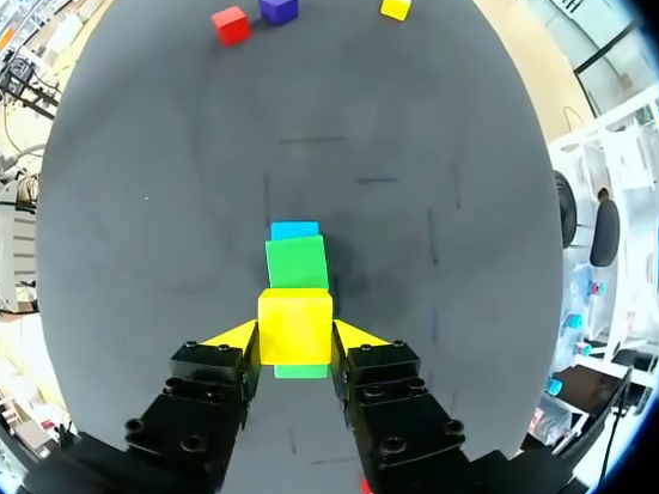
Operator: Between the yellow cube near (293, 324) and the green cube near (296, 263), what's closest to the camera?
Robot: the yellow cube
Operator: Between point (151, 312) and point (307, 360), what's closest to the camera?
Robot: point (307, 360)
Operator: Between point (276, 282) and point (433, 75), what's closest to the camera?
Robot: point (276, 282)
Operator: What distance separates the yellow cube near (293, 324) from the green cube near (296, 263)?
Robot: approximately 37 millimetres
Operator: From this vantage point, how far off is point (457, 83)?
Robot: approximately 202 millimetres
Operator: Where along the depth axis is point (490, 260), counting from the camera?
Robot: approximately 201 millimetres
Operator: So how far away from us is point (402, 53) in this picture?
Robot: approximately 197 millimetres
